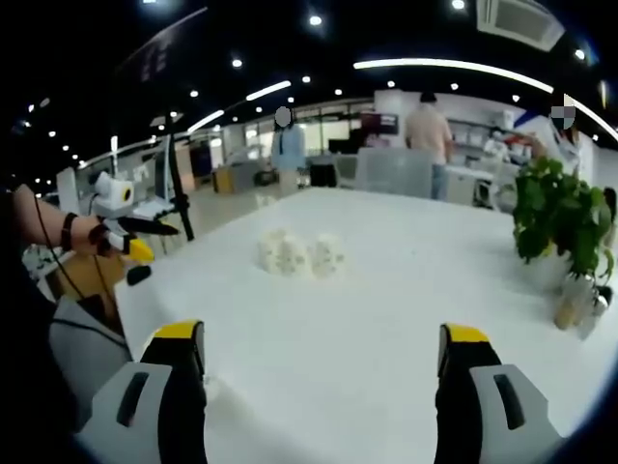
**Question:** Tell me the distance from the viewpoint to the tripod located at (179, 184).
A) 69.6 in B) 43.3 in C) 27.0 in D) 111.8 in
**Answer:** C)

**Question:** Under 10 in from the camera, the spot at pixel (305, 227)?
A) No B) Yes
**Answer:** A)

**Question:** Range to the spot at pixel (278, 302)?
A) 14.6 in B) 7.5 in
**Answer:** A)

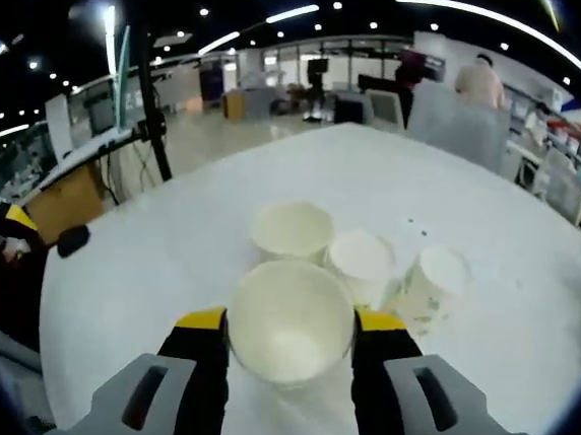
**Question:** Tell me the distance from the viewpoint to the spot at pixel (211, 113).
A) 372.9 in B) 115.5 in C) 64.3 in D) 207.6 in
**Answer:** D)

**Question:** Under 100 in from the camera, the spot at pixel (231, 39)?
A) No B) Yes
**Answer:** A)

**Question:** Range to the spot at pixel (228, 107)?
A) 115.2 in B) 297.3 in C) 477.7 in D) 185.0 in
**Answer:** D)

